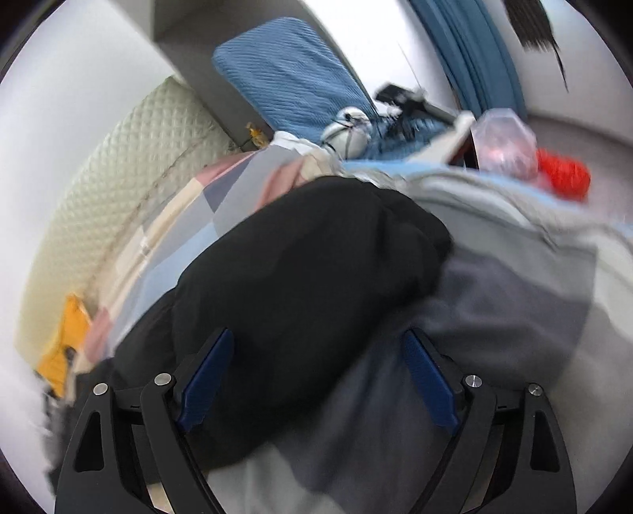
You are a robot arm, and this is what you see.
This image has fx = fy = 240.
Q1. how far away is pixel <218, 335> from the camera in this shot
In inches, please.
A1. 3.6

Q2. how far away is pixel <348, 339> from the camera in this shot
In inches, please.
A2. 3.6

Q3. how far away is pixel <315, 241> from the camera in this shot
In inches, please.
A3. 4.1

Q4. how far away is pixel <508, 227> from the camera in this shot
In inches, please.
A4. 3.6

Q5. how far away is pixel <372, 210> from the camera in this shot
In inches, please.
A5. 4.2

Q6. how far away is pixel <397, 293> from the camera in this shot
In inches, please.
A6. 3.8

